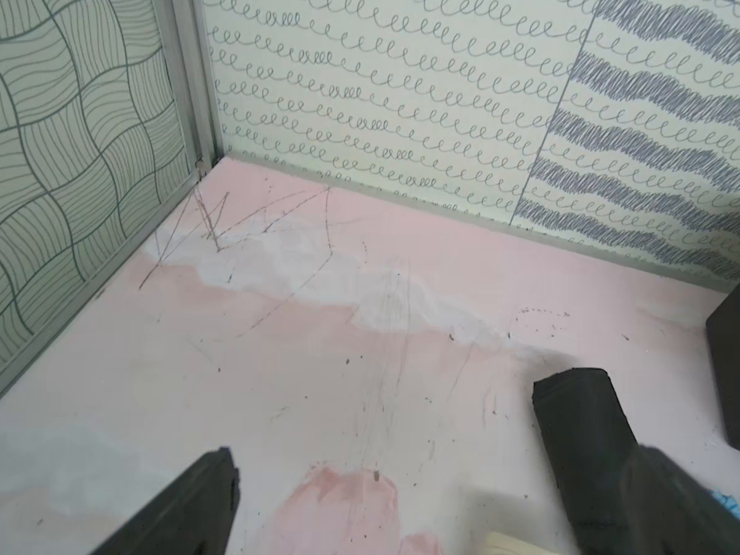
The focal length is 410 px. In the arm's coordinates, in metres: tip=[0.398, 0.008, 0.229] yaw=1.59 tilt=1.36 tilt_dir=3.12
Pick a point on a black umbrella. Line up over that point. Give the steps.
Black umbrella: at (576, 423)
Where the gripper would land: below the picture
Error right in the picture ≈ 0.137 m
Error up in the picture ≈ 0.111 m
Picture right, in the arm's axes = (cos(yaw), sin(yaw)) = (cos(1.59), sin(1.59)) = (-0.019, 1.000)
Picture up, in the arm's axes = (-sin(yaw), cos(yaw)) = (-1.000, -0.019)
Move = error right * picture right + error up * picture up = 0.137 * (-0.019, 1.000) + 0.111 * (-1.000, -0.019) = (-0.114, 0.135) m
Target = tip + move = (0.398, 0.008) + (-0.114, 0.135) = (0.284, 0.143) m
Distance to move = sqrt((-0.114)^2 + 0.135^2) = 0.177 m
Lined up already (within 0.02 m)? 0.177 >= 0.02, so no
